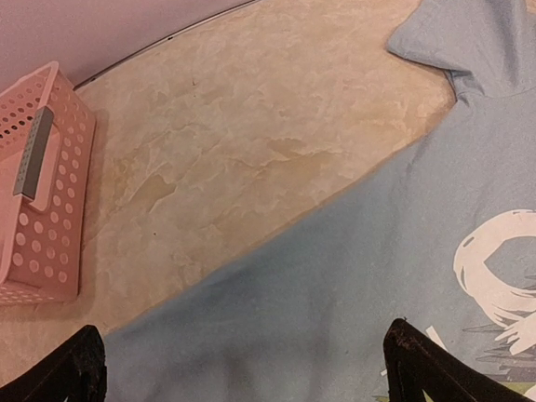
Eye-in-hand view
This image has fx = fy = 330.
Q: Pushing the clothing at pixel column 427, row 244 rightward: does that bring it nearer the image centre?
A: no
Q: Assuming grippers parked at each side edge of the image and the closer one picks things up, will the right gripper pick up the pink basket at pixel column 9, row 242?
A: no
